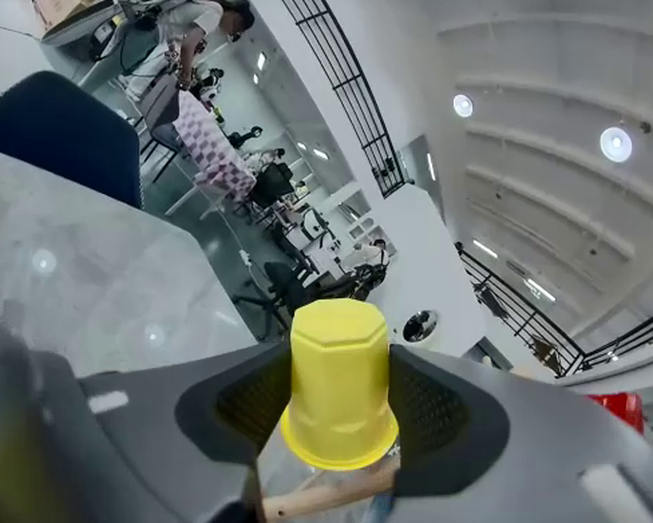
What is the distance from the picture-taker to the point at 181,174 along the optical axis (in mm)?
2210

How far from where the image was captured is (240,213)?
3.30 meters

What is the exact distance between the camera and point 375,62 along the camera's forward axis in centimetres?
311.1

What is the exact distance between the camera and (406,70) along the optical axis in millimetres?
3326

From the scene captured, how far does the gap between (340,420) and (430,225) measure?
15.004 ft

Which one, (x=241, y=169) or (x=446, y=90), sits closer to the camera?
(x=241, y=169)

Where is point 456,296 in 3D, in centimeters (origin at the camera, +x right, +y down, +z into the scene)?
(218.1, 62.0, 299.0)

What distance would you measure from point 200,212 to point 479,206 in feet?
26.91

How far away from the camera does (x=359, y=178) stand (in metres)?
4.65

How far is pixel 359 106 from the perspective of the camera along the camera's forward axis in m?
3.71

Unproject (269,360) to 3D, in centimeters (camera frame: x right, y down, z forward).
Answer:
(-2.4, 4.2, 8.1)

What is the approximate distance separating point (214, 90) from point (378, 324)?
6.27m

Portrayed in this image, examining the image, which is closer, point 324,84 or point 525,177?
point 324,84

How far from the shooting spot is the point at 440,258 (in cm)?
347.4

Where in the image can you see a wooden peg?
(323, 491)

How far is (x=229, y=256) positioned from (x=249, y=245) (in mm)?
710

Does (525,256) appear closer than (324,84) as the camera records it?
No

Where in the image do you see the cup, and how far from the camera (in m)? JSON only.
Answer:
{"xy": [339, 361], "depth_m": 0.086}

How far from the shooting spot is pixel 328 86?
3.17 m
